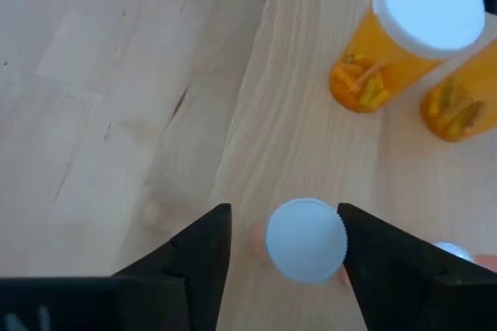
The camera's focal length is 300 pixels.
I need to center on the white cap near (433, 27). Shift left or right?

right

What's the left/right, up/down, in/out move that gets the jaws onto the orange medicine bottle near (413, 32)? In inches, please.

right: 2.0, then up: 2.6, then forward: 1.1

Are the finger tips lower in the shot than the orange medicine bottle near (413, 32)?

yes

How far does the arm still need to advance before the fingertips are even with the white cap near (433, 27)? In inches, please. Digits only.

1.3

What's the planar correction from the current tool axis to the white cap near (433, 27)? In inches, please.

right: 2.4, then up: 2.7

